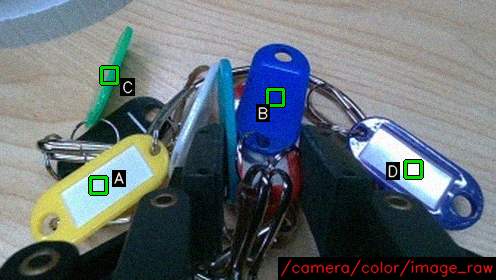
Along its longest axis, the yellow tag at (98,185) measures 41 millimetres.
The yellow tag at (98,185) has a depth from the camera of 93 millimetres.
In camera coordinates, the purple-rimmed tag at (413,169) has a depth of 105 millimetres.
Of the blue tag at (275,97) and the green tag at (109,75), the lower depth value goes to the blue tag.
